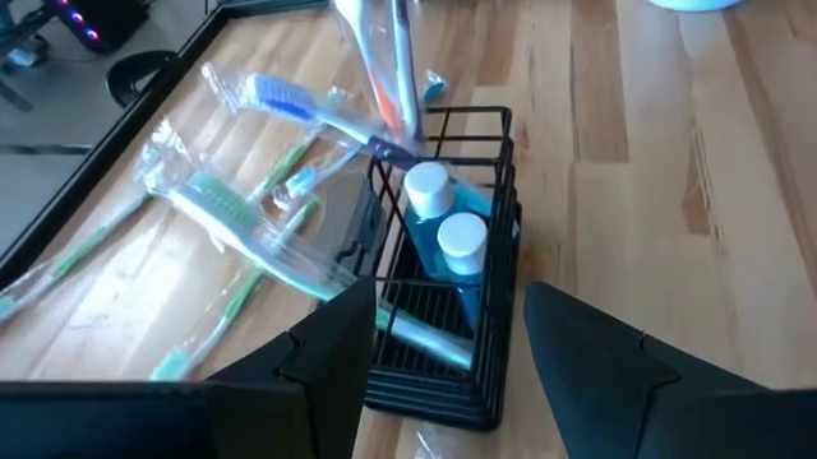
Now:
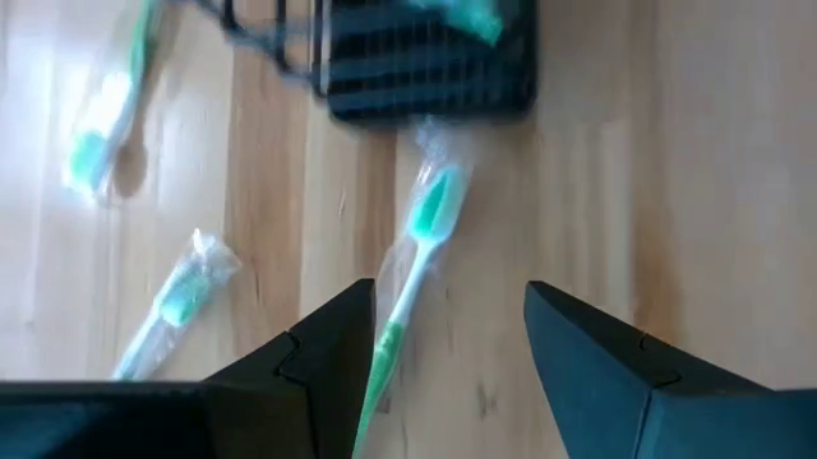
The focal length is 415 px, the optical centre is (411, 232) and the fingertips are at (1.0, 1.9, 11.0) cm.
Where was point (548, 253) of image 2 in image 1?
out of view
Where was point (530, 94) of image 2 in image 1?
[498, 415]
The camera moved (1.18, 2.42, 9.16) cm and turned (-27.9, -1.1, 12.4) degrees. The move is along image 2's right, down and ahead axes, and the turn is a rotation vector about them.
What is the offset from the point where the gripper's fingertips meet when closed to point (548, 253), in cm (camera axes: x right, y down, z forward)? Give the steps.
Same point in image 1: out of view, so can't triangulate
Estimated depth: about 15.5 cm
Right of the camera = (x - centre x) * depth / focal length = (548 - 411) * 15.5 / 415 = 5.1 cm
Down from the camera = (y - centre y) * depth / focal length = (253 - 232) * 15.5 / 415 = 0.8 cm
From the fingertips = (right, down, depth) - fingertips = (5.1, 0.8, 15.5) - (1.0, 1.9, 11.0) = (4.1, -1.1, 4.5) cm
Between the fingers? no
